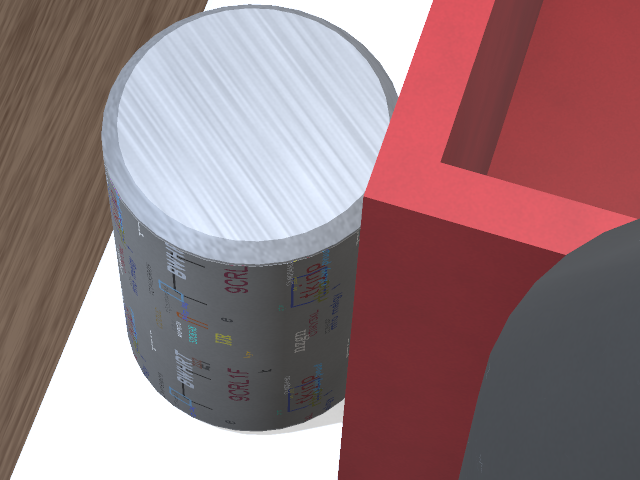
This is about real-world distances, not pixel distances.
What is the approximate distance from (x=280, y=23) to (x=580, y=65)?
0.152 meters

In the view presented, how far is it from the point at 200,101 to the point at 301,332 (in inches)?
2.60

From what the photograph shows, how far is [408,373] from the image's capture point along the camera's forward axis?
474 mm

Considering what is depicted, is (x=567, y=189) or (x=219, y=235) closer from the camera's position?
(x=219, y=235)

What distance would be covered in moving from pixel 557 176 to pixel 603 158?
1.6 centimetres

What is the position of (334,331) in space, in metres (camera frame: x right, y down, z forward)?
(0.004, 0.024, 0.522)

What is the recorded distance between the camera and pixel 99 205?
1.681 m

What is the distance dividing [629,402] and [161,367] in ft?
0.912

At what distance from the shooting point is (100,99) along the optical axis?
1.730 meters

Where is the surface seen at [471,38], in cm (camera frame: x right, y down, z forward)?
(3.2, -4.3, 42.6)

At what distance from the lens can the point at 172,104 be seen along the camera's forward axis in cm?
48.9

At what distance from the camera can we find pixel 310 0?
25.11 inches

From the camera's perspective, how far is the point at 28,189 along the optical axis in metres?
1.686

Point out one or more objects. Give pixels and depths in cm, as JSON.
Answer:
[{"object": "can", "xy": [243, 208], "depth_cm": 47.6}]

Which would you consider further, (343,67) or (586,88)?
(586,88)

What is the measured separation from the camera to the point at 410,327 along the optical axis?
1.484 ft

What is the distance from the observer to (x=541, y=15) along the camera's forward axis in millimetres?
631

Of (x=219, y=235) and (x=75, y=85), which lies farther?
(x=75, y=85)
